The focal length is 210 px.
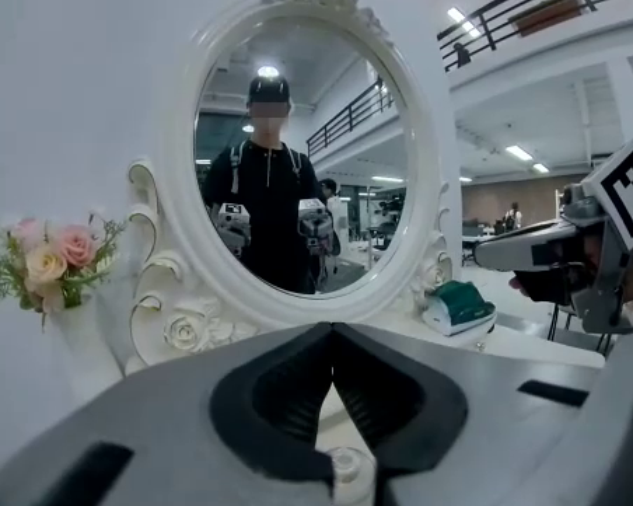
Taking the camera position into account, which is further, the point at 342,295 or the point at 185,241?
the point at 342,295

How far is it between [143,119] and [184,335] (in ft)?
0.999

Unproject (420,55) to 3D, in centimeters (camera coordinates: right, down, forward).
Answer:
(30.8, -57.8, 41.8)

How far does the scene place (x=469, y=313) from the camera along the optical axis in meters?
0.380

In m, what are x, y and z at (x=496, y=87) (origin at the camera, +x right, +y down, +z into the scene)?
(1.964, -1.733, 1.399)

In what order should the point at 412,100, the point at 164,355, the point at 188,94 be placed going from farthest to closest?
the point at 412,100
the point at 164,355
the point at 188,94

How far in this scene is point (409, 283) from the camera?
0.452 meters

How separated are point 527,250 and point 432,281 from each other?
32.6 centimetres

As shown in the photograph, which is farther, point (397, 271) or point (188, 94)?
point (397, 271)

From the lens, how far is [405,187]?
1.551 ft

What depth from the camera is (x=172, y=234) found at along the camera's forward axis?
0.253 metres

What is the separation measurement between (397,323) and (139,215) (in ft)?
1.672

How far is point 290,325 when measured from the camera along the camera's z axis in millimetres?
337

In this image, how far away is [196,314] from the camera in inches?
11.03

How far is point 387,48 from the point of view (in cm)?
32.9

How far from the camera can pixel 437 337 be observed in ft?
1.281

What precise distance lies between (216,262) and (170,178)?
0.424ft

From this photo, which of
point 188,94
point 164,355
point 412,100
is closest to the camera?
point 188,94

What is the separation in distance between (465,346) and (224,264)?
48.2cm

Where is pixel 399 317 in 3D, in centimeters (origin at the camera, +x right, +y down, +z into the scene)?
(18.5, 15.0, 45.6)

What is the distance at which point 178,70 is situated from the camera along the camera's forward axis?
21.1cm

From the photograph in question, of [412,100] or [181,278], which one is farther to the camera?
[412,100]

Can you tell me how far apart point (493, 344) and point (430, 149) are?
1.739ft
